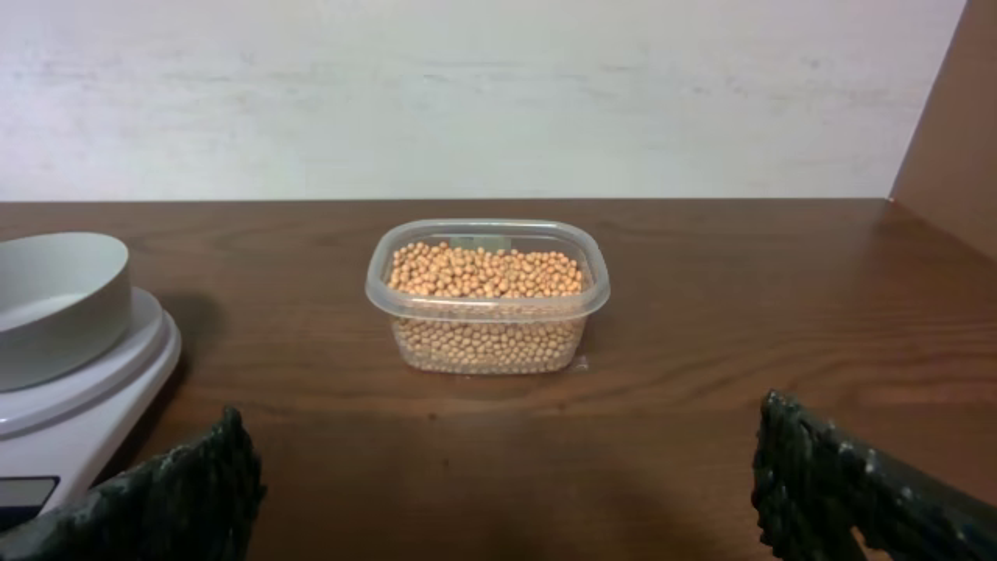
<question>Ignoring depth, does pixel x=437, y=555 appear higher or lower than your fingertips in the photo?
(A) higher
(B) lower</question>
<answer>(B)</answer>
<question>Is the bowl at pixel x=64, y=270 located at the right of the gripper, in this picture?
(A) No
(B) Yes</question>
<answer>(A)</answer>
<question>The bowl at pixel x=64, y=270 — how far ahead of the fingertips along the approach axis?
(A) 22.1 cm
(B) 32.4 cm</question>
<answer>(A)</answer>
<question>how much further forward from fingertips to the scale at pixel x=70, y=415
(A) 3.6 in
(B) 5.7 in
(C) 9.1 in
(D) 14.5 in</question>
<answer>(B)</answer>
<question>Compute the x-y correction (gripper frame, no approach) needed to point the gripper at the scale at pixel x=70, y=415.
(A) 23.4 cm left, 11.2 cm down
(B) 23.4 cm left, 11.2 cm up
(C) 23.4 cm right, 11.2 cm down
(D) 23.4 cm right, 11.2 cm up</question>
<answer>(A)</answer>
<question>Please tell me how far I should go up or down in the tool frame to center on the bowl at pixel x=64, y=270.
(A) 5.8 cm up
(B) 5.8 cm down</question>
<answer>(B)</answer>
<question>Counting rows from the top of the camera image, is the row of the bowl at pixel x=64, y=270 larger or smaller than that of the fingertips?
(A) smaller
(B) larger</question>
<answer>(A)</answer>
